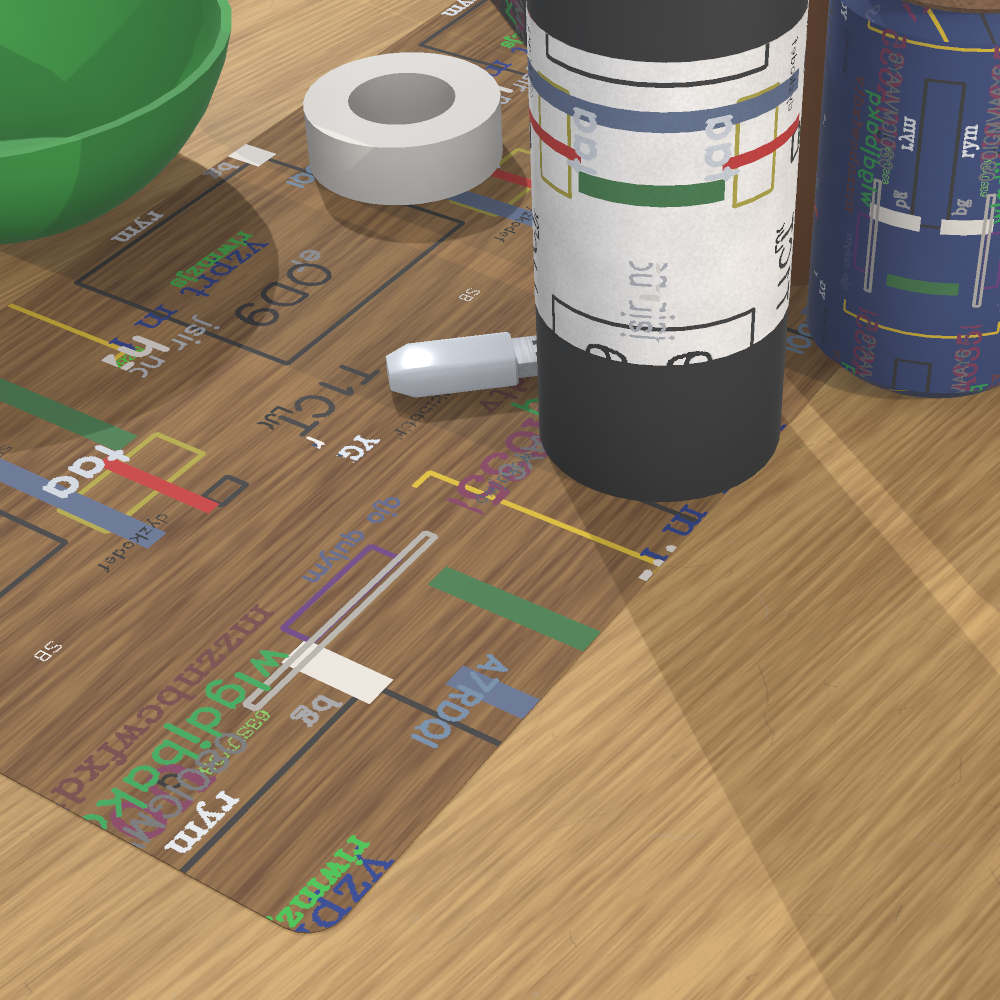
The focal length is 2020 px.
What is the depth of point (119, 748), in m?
0.425
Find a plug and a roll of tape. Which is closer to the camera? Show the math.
Plug: pixel (461, 364), depth ≈ 51.2 cm
Roll of tape: pixel (406, 150), depth ≈ 57.8 cm
Comparison: 51.2 < 57.8
Answer: plug
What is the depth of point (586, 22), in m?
0.408
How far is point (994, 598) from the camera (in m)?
0.451
